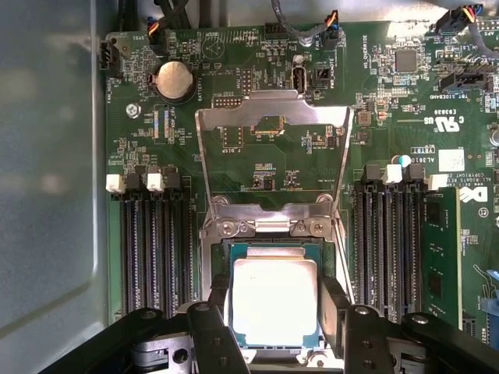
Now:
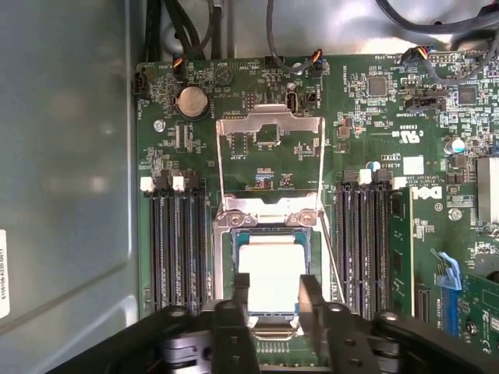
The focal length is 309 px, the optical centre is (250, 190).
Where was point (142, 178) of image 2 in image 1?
[108, 176]
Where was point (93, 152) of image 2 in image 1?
[34, 140]
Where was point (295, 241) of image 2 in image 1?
[305, 256]
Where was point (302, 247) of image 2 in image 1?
[313, 262]
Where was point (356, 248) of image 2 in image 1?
[380, 264]
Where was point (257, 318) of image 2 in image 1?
[255, 351]
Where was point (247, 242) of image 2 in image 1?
[244, 256]
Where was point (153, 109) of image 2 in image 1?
[125, 90]
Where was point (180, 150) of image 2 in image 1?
[159, 141]
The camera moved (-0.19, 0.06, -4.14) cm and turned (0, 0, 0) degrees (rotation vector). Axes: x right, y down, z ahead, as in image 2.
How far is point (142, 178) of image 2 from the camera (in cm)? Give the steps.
In image 1: (108, 176)
Lens distortion: small
Without the rotation = (108, 176) rotated by (0, 0, 0) degrees = (108, 176)
Parallax in x = 108 - 142 = -34 px
Pixels from centre = 108 - 250 = -142 px
Depth = (focal length * move right - pixels from centre * move ahead) / parallax = (309 * (-0.19) - (-142) * (-4.14)) / (-34) = (-58.71 - 587.88) / (-34) = -646.59 / (-34) = 19.0 cm
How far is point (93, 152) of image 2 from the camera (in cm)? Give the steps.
In image 1: (34, 140)
Lens distortion: small
Without the rotation = (34, 140) rotated by (0, 0, 0) degrees = (34, 140)
Parallax in x = 34 - 93 = -59 px
Pixels from centre = 34 - 250 = -216 px
Depth = (focal length * move right - pixels from centre * move ahead) / parallax = (309 * (-0.19) - (-216) * (-4.14)) / (-59) = (-58.71 - 894.24) / (-59) = -952.95 / (-59) = 16.2 cm
